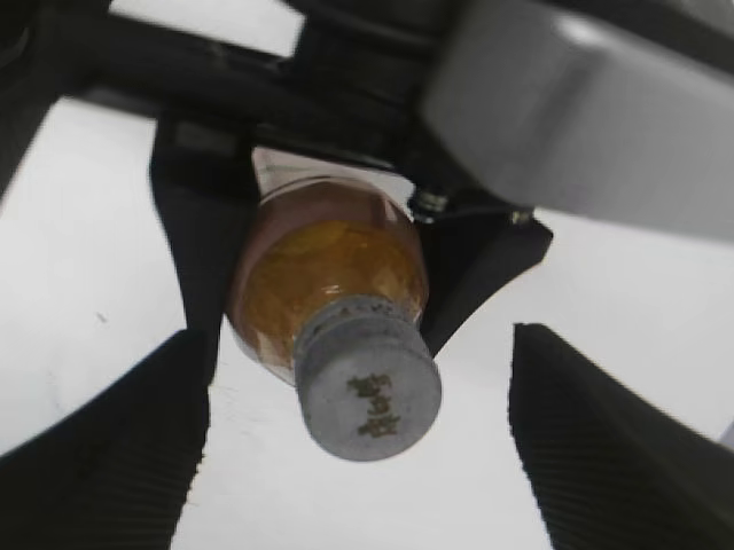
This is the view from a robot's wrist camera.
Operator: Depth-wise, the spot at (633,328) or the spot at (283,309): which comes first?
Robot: the spot at (283,309)
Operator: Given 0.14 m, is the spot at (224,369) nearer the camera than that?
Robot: nope
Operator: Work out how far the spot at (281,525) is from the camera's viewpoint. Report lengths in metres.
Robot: about 0.378 m
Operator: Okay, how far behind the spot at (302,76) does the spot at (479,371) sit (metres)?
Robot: about 0.264 m
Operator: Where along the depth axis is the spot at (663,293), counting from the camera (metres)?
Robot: about 0.397 m
